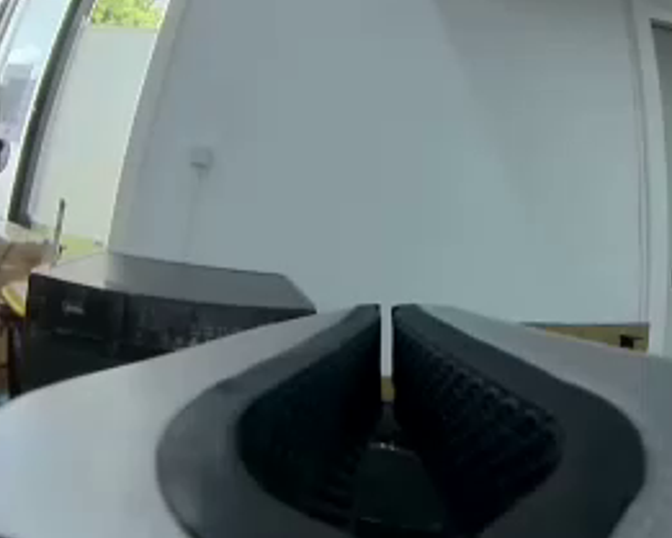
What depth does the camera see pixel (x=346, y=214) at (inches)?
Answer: Approx. 62.0 in
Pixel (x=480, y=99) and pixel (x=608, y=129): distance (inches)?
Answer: Approx. 24.1 in
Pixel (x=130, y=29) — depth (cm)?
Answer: Approx. 196.5 cm
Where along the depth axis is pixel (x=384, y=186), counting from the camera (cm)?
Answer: Approx. 153.9 cm
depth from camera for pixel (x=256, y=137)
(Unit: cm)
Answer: Approx. 158.7 cm
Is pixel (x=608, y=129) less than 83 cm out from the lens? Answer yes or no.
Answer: No
